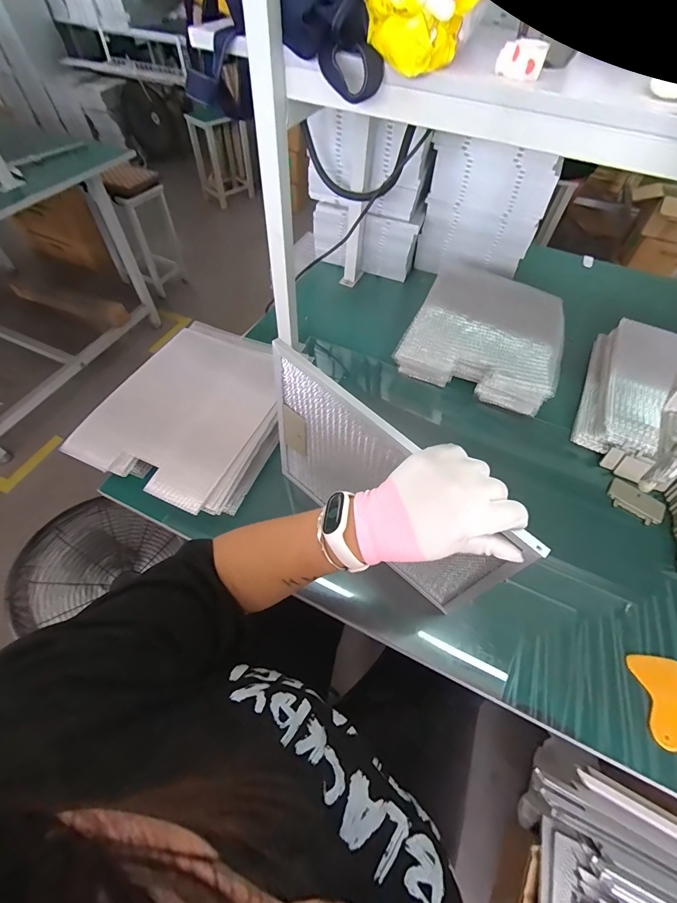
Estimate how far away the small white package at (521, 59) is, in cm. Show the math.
Edges: (496, 59), (545, 59)
Physical size ≈ 5.1 cm
Apparent size = 545 - 496 = 49 px
Focal length ≈ 370 px
Distance from the camera = focal length × physical size / apparent size = 370 × 5.1 / 49 = 38.5 cm
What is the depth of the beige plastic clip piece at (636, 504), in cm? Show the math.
Edges: (608, 486), (663, 518)
Physical size ≈ 10.9 cm
Apparent size = √((663 - 608)² + (518 - 486)²) = 64 px
Distance from the camera = focal length × physical size / apparent size = 370 × 10.9 / 64 = 63.0 cm
